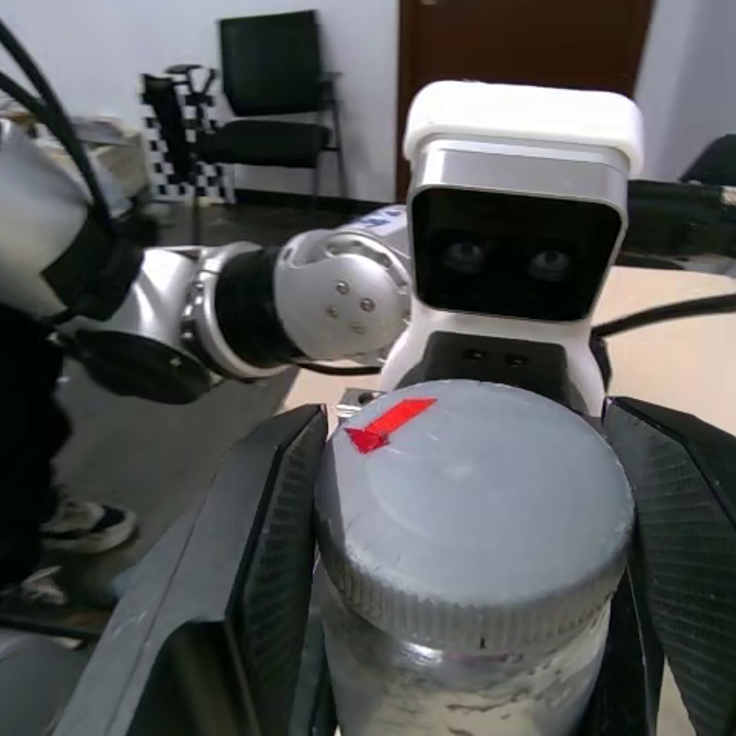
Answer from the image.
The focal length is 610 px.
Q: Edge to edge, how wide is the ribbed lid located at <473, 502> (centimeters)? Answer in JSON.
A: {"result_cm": 4.0}
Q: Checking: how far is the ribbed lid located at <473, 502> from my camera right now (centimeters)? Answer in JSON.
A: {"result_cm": 7.5}
